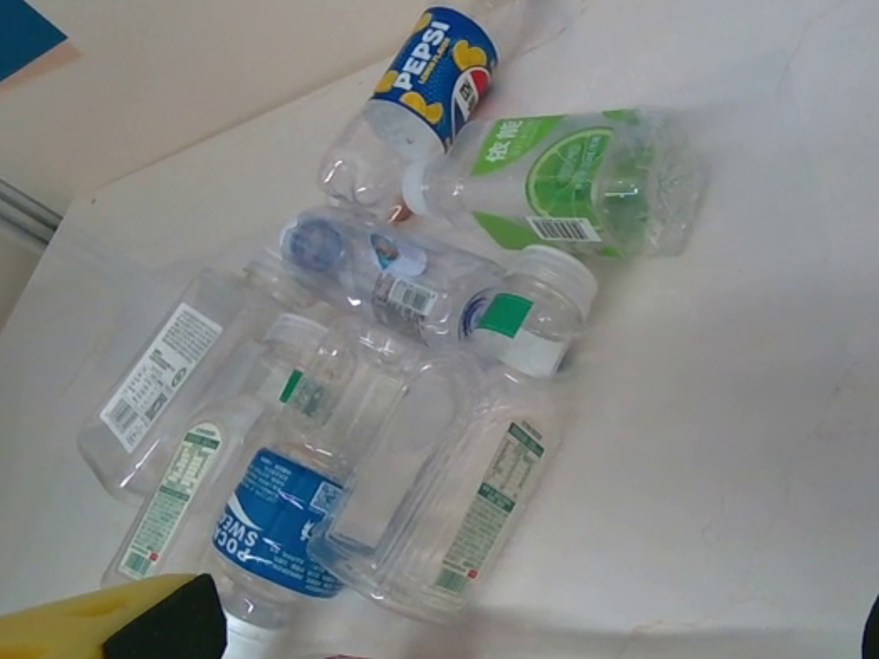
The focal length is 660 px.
[request] Suppose something hits the Pepsi bottle located at <426, 76> on the side opposite the green-labelled bottle located at <571, 176>. Does the Pepsi bottle located at <426, 76> move left or right in the image?
[reply] Right
[request] If the gripper must move toward the Pepsi bottle located at <426, 76>, should it shift left or right in this view?
[reply] Left
